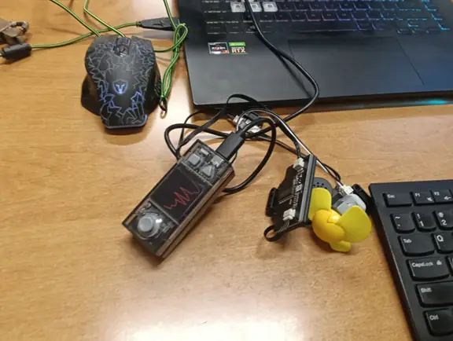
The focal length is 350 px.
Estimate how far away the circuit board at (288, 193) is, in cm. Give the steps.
Endpoints: (313, 155), (268, 240)
Actual span ≈ 7.9 cm
Span in the image = √((313 − 268)² + (240 − 155)²) = 96 px
Distance = focal length × actual span ÷ span in the image = 350 × 7.9 ÷ 96 = 28.8 cm
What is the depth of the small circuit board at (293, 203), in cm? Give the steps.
Endpoints: (312, 154), (267, 240)
Actual span ≈ 7.9 cm
Span in the image = √((312 − 267)² + (240 − 154)²) = 97 px
Distance = focal length × actual span ÷ span in the image = 350 × 7.9 ÷ 97 = 28.5 cm
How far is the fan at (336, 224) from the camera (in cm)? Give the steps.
Endpoints: (310, 201), (370, 232)
Actual span ≈ 5.2 cm
Span in the image = √((370 − 310)² + (232 − 201)²) = 68 px
Distance = focal length × actual span ÷ span in the image = 350 × 5.2 ÷ 68 = 26.8 cm
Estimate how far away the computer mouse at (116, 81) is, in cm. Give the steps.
Endpoints: (115, 35), (115, 129)
Actual span ≈ 9.3 cm
Span in the image = 129 − 35 = 94 px
Distance = focal length × actual span ÷ span in the image = 350 × 9.3 ÷ 94 = 34.6 cm
